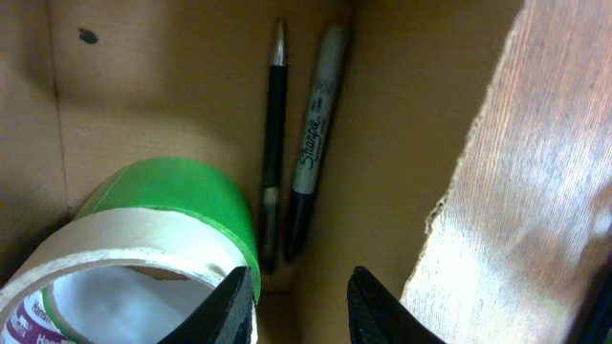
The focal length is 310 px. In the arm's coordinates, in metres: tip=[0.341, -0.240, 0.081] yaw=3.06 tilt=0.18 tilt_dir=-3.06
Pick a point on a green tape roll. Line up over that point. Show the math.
Green tape roll: pixel (191, 195)
Going straight down, the gripper lands at: (278, 170)
Offset right in the picture ≈ -0.040 m
Offset up in the picture ≈ 0.007 m (measured parallel to the ground, though from here the point appears below the landing spot)
Picture right, in the arm's axes = (cos(yaw), sin(yaw)) = (cos(3.06), sin(3.06)) = (-0.997, 0.082)
Picture up, in the arm's axes = (-sin(yaw), cos(yaw)) = (-0.082, -0.997)
Move = offset right × picture right + offset up × picture up = -0.040 × (-0.997, 0.082) + 0.007 × (-0.082, -0.997) = (0.039, -0.010) m
New position = tip + move = (0.341, -0.240) + (0.039, -0.010) = (0.380, -0.250) m
Distance to move = √(0.039² + (-0.010)²) = 0.040 m
Lined up before moving (within 0.02 m)? 0.040 ≥ 0.02, so no
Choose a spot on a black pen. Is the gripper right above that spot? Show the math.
Black pen: pixel (274, 124)
Going straight down, the gripper lands at: (278, 170)
Offset right in the picture ≈ -0.001 m
Offset up in the picture ≈ 0.026 m
Picture right, in the arm's axes = (cos(yaw), sin(yaw)) = (cos(3.06), sin(3.06)) = (-0.997, 0.082)
Picture up, in the arm's axes = (-sin(yaw), cos(yaw)) = (-0.082, -0.997)
Move = offset right × picture right + offset up × picture up = -0.001 × (-0.997, 0.082) + 0.026 × (-0.082, -0.997) = (-0.001, -0.026) m
New position = tip + move = (0.341, -0.240) + (-0.001, -0.026) = (0.340, -0.266) m
Distance to move = √((-0.001)² + (-0.026)²) = 0.026 m
Lined up (within 0.02 m)? 0.026 ≥ 0.02, so no
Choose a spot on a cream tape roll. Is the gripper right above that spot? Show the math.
Cream tape roll: pixel (114, 243)
Going straight down, the gripper lands at: (278, 170)
Offset right in the picture ≈ -0.057 m
Offset up in the picture ≈ 0.010 m (measured parallel to the ground, though from here the point appears below the landing spot)
Picture right, in the arm's axes = (cos(yaw), sin(yaw)) = (cos(3.06), sin(3.06)) = (-0.997, 0.082)
Picture up, in the arm's axes = (-sin(yaw), cos(yaw)) = (-0.082, -0.997)
Move = offset right × picture right + offset up × picture up = -0.057 × (-0.997, 0.082) + 0.010 × (-0.082, -0.997) = (0.056, -0.015) m
New position = tip + move = (0.341, -0.240) + (0.056, -0.015) = (0.397, -0.255) m
Distance to move = √(0.056² + (-0.015)²) = 0.058 m
Lined up (within 0.02 m)? 0.058 ≥ 0.02, so no
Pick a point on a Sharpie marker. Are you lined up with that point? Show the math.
Sharpie marker: pixel (314, 134)
Going straight down, the gripper lands at: (278, 170)
Offset right in the picture ≈ 0.019 m
Offset up in the picture ≈ 0.021 m
Picture right, in the arm's axes = (cos(yaw), sin(yaw)) = (cos(3.06), sin(3.06)) = (-0.997, 0.082)
Picture up, in the arm's axes = (-sin(yaw), cos(yaw)) = (-0.082, -0.997)
Move = offset right × picture right + offset up × picture up = 0.019 × (-0.997, 0.082) + 0.021 × (-0.082, -0.997) = (-0.021, -0.019) m
New position = tip + move = (0.341, -0.240) + (-0.021, -0.019) = (0.320, -0.259) m
Distance to move = √((-0.021)² + (-0.019)²) = 0.028 m
Lined up (within 0.02 m)? 0.028 ≥ 0.02, so no
